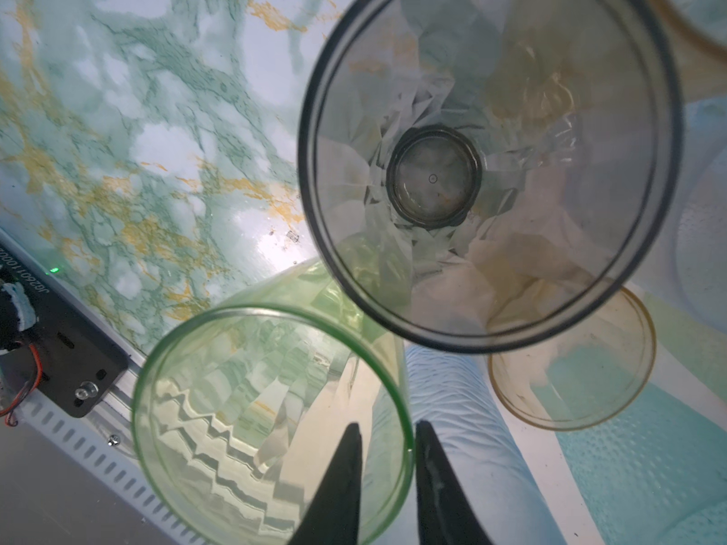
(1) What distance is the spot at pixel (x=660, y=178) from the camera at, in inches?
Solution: Close to 2.4 in.
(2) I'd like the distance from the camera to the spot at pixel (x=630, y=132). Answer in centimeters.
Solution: Its depth is about 6.6 cm.
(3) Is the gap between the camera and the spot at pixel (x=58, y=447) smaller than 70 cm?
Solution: Yes
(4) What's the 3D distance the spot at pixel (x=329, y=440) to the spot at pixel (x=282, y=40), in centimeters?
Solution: Approximately 21.5 cm.
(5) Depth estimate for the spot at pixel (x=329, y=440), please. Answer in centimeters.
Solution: Around 14.4 cm.
